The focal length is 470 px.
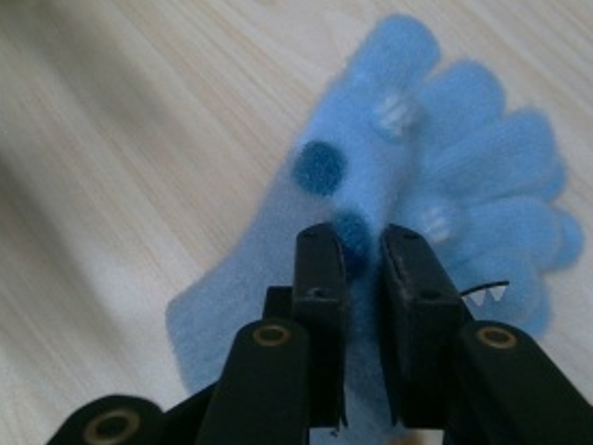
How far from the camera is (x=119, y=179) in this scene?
184 millimetres

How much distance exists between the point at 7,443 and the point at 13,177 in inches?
3.92

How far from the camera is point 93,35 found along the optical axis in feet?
0.653

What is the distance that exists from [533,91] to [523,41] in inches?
0.81

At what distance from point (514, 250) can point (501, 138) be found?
0.027 m

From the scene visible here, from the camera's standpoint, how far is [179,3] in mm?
197

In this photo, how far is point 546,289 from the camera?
6.09 inches

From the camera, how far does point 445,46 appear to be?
0.587ft

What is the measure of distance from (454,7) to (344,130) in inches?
4.89

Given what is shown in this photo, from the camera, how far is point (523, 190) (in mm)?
111

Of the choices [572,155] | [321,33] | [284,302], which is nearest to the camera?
[284,302]

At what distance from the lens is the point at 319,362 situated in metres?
0.064

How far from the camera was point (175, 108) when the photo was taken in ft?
0.614

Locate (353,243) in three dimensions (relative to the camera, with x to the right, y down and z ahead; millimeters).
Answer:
(11, 4, 88)

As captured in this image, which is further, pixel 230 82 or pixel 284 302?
pixel 230 82

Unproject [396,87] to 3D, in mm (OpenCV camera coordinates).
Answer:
(21, -28, 98)

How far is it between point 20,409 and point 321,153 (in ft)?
0.498

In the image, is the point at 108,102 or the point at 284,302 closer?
the point at 284,302

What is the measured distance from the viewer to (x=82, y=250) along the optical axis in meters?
0.179

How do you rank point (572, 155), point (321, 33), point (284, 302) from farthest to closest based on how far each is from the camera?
point (321, 33) → point (572, 155) → point (284, 302)

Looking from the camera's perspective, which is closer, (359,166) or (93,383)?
(359,166)

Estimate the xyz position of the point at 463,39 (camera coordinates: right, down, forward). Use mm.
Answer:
(65, -71, 179)

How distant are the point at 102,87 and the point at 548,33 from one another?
178 mm
